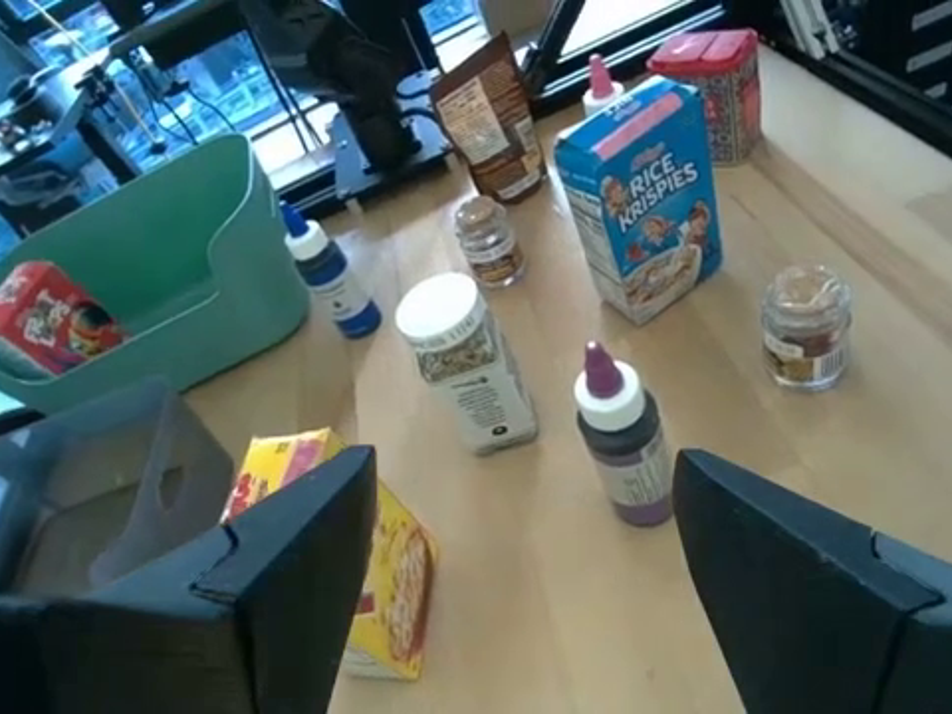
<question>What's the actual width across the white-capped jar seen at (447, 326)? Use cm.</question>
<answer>4.5</answer>
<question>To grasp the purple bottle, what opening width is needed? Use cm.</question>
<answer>3.3</answer>
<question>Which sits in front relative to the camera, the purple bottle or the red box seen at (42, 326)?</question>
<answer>purple bottle</answer>
